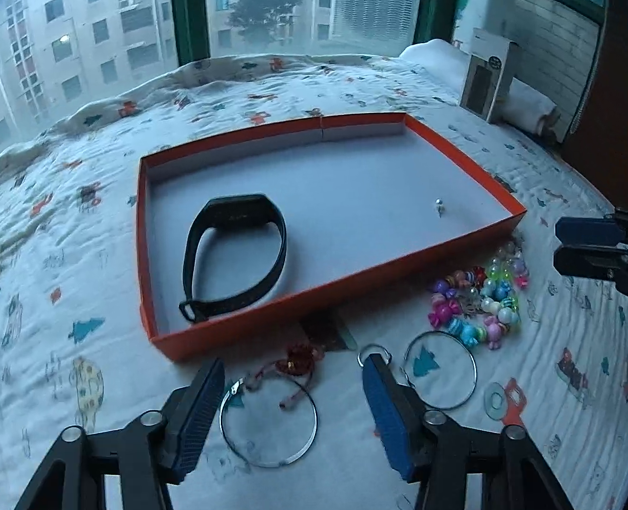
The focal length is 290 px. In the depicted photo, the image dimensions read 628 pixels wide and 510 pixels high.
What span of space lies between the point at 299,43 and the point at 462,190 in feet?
1.555

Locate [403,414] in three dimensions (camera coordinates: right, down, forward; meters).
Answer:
(0.027, 0.046, 0.075)

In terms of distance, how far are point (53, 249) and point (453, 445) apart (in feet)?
1.006

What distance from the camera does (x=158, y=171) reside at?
0.238 meters

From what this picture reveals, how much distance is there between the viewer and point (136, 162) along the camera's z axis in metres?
0.268

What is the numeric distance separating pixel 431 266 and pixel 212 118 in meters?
0.311

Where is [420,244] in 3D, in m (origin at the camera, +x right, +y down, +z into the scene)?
(0.081, -0.009, 0.211)

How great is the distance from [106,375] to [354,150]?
0.295 metres

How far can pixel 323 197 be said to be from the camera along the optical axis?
23.6cm

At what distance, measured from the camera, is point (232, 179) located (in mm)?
247

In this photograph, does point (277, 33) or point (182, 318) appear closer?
point (182, 318)

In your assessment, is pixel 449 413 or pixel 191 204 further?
pixel 191 204

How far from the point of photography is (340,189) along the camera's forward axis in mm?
245

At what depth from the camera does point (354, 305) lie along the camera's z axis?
0.569 ft

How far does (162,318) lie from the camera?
152 mm

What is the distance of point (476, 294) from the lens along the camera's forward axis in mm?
180

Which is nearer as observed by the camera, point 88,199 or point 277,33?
point 88,199
